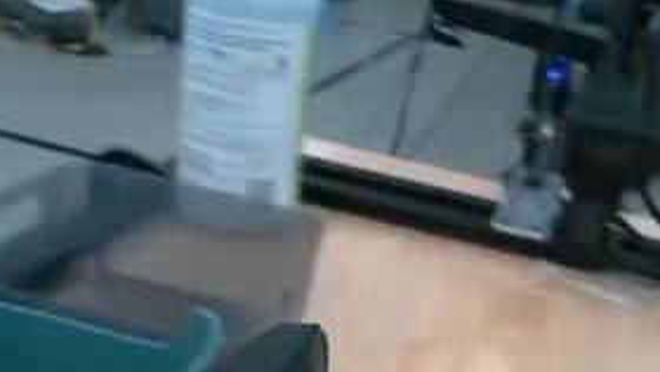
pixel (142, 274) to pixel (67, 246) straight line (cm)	5.5
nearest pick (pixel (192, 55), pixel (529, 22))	pixel (192, 55)
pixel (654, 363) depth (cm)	53.1
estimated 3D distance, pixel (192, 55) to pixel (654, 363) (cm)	42.4
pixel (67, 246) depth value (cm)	56.3
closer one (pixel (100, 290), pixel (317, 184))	pixel (100, 290)
